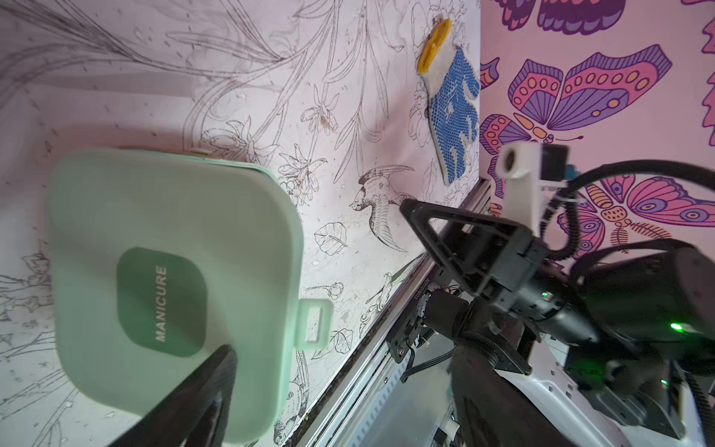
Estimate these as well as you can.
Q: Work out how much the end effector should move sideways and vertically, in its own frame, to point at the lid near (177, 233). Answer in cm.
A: 7 centimetres left, then 4 centimetres up
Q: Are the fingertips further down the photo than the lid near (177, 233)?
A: yes
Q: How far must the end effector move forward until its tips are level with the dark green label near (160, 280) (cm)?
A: approximately 2 centimetres
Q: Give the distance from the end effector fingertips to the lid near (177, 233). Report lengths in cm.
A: approximately 8 centimetres
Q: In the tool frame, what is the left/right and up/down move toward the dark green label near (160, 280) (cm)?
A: 7 centimetres left, then 2 centimetres up
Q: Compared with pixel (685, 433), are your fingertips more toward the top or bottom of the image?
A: top
